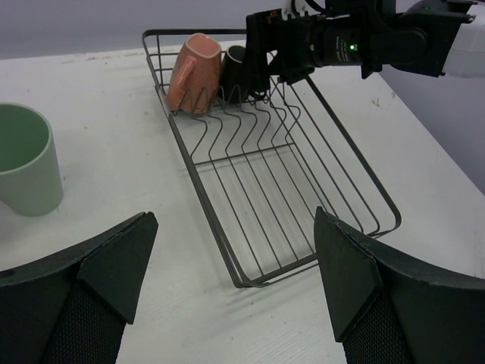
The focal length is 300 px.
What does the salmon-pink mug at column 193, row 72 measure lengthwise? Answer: 12cm
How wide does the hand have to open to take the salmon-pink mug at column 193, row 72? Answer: 7cm
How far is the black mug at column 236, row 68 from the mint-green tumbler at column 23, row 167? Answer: 31cm
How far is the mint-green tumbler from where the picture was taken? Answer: 27cm
